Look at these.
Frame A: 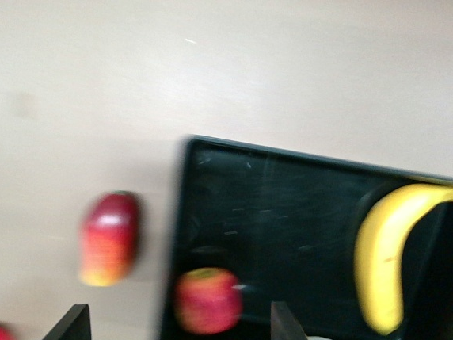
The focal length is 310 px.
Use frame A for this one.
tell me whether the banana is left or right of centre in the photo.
right
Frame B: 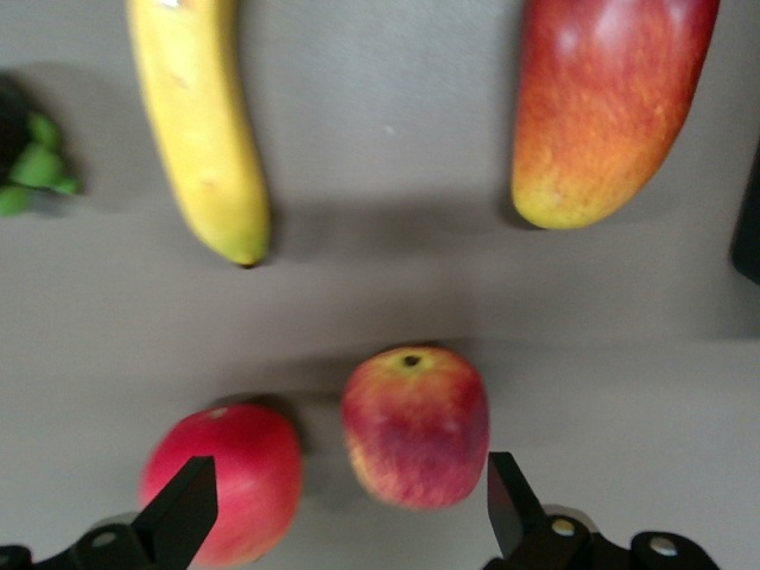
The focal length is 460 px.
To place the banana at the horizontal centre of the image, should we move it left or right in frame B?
right
